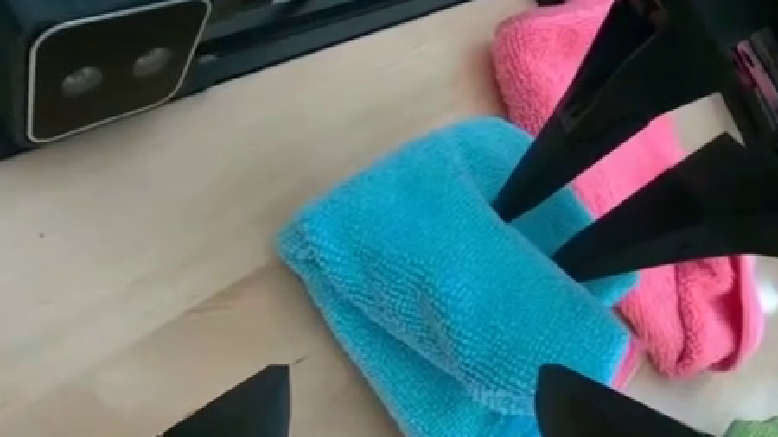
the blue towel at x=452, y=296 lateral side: right
